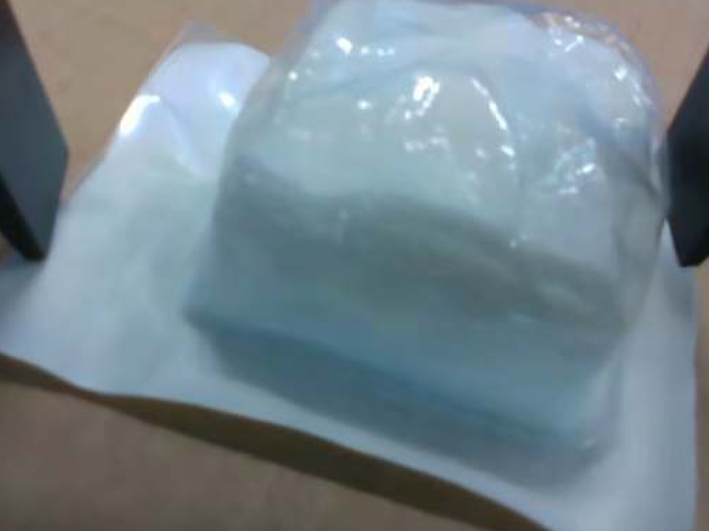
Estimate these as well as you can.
How far off is the spot at x=673, y=470 from whoever took this picture, in millimetres? Format: JSON
=> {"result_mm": 102}
The cotton packet near x=426, y=241 — depth, in millimetres? Format: JSON
=> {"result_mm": 91}
Estimate the distance between the camera and the spot at x=289, y=320. Use millimetres. Format: JSON
=> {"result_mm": 103}
Camera-to-spot at x=100, y=311 range, in millimetres? Format: JSON
=> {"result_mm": 107}
So how far away from us is the spot at x=65, y=293 in this picture, in millimetres? Format: JSON
=> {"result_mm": 108}
